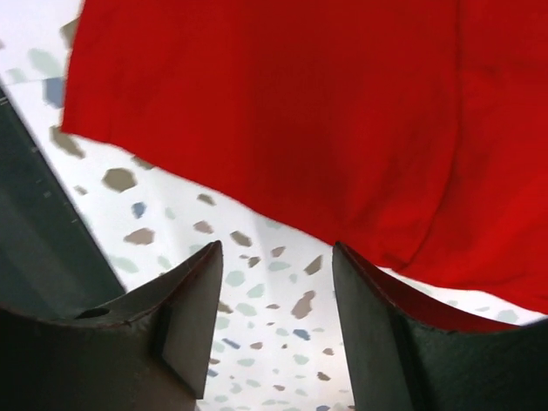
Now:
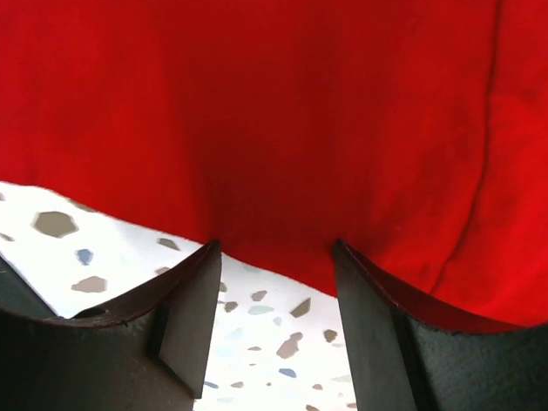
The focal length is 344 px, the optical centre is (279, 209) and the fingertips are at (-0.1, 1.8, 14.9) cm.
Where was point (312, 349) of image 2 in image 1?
[324, 309]
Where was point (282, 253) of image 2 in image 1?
[299, 209]
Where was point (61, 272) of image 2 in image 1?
[118, 225]
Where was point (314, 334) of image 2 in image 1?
[326, 293]
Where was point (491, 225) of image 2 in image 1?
[468, 178]
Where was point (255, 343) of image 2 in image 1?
[273, 301]
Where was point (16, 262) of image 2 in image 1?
[86, 214]
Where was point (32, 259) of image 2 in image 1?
[98, 211]
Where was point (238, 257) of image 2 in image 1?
[263, 212]
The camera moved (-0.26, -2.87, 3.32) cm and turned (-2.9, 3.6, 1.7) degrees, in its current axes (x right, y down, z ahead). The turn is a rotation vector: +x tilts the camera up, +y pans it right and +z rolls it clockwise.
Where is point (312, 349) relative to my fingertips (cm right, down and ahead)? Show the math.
Same point in image 1: (324, 309)
Lens distortion: small
Without the rotation = (324, 309) rotated by (2.9, -3.6, -1.7) degrees = (304, 289)
Disparity in y = 289 - 349 = -60 px
Pixels from centre = 289 - 209 = 80 px
Depth = (focal length * move down - pixels from centre * move ahead) / disparity = (344 * (-2.87) - 80 * 3.32) / (-60) = (-987.28 - 265.6) / (-60) = -1252.88 / (-60) = 20.9 cm
Right of the camera = (x - centre x) * depth / focal length = (312 - 279) * 20.9 / 344 = 2.0 cm
Down from the camera = (y - centre y) * depth / focal length = (349 - 209) * 20.9 / 344 = 8.5 cm
From the fingertips = (right, down, depth) - fingertips = (2.0, 8.5, 20.9) - (-0.1, 1.8, 14.9) = (2.1, 6.7, 6.0) cm
Would closing now pinch that exact spot? no
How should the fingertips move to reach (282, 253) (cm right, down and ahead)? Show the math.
Same point in image 1: (299, 209)
Lens distortion: small
Without the rotation = (299, 209) rotated by (2.9, -3.6, -1.7) degrees = (277, 191)
Disparity in y = 191 - 253 = -62 px
Pixels from centre = 191 - 209 = -18 px
Depth = (focal length * move down - pixels from centre * move ahead) / disparity = (344 * (-2.87) - (-18) * 3.32) / (-62) = (-987.28 - (-59.76)) / (-62) = -927.52 / (-62) = 15.0 cm
Right of the camera = (x - centre x) * depth / focal length = (282 - 279) * 15.0 / 344 = 0.1 cm
Down from the camera = (y - centre y) * depth / focal length = (253 - 209) * 15.0 / 344 = 1.9 cm
From the fingertips = (right, down, depth) - fingertips = (0.1, 1.9, 15.0) - (-0.1, 1.8, 14.9) = (0.2, 0.1, 0.1) cm
Would closing now pinch that exact spot? yes
